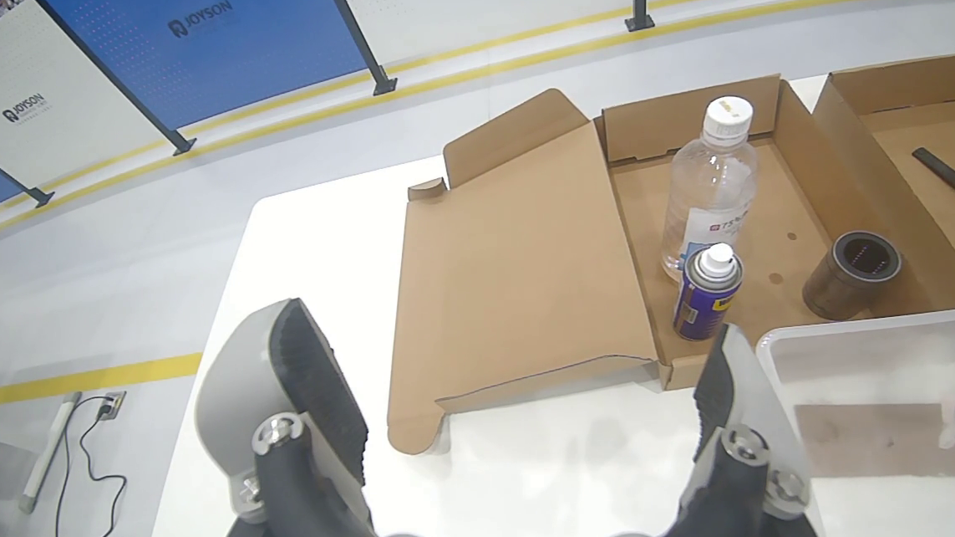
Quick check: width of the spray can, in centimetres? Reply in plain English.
Side to side, the width of the spray can is about 3.9cm.
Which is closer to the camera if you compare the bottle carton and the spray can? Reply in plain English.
The bottle carton and the spray can differ in depth, and the closer of them is the spray can.
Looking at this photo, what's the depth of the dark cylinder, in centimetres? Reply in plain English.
The dark cylinder lies at roughly 30.9cm from the camera.
